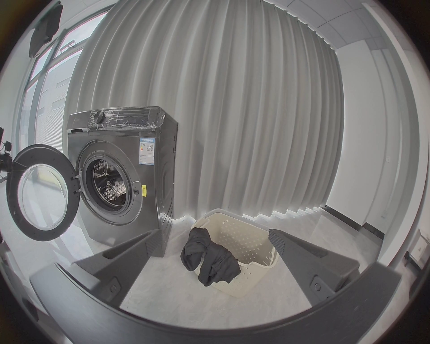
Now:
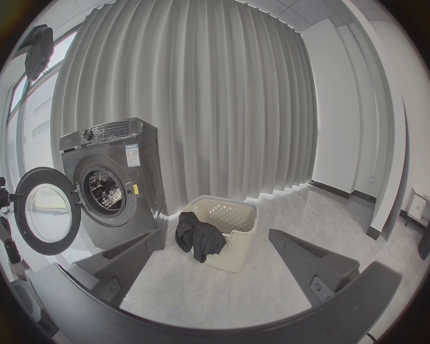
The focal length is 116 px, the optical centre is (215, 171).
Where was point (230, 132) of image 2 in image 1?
[256, 142]
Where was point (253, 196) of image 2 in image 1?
[265, 213]
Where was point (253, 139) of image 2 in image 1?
[278, 153]
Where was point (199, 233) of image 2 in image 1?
[211, 256]
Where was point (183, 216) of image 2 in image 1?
[195, 233]
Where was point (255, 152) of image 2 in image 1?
[277, 167]
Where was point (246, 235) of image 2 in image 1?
[264, 269]
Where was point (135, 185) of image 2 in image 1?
[144, 186]
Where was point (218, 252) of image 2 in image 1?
[228, 281]
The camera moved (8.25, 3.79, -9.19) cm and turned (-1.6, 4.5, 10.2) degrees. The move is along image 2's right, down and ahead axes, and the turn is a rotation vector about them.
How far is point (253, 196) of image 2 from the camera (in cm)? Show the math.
In image 1: (265, 213)
Lens distortion: too large to triangulate
Depth ≈ 135.9 cm
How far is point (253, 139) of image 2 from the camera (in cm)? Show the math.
In image 1: (278, 153)
Lens distortion: too large to triangulate
Depth ≈ 118.2 cm
